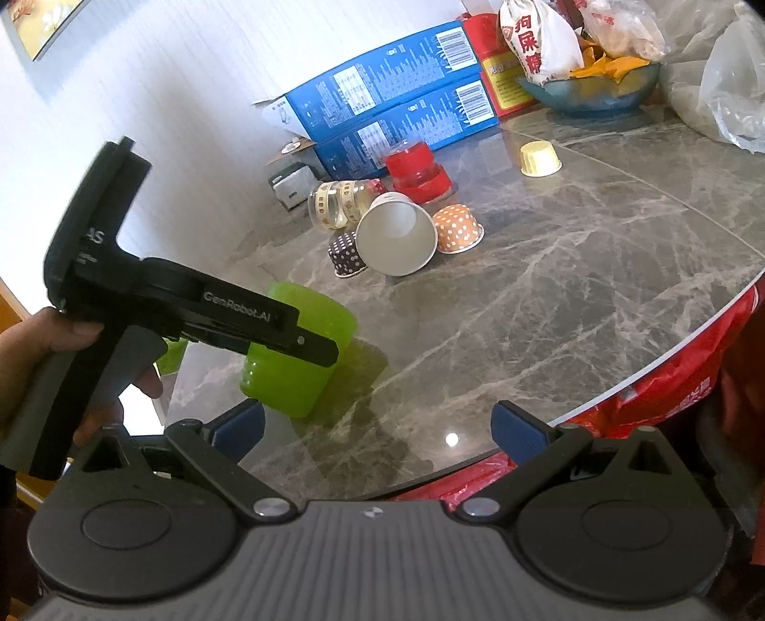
Would you mind estimating how wide the white paper cup at column 397, row 236 is? Use a full sentence.

The white paper cup at column 397, row 236 measures 7.1 centimetres across.

Quick check: how far is the white paper cup at column 397, row 236 from the green cup at column 288, row 384? Use a full sentence.

A string stretched from the white paper cup at column 397, row 236 to the green cup at column 288, row 384 would measure 15.9 centimetres.

Which sits closer to the camera, the orange dotted cup at column 458, row 227 or the green cup at column 288, row 384, in this frame? Use a full sentence.

Between the orange dotted cup at column 458, row 227 and the green cup at column 288, row 384, the lens is nearest to the green cup.

Could you estimate how far the white paper cup at column 397, row 236 is from the camera? Use a full sentence.

Measured from the camera, the white paper cup at column 397, row 236 is 30.6 centimetres away.

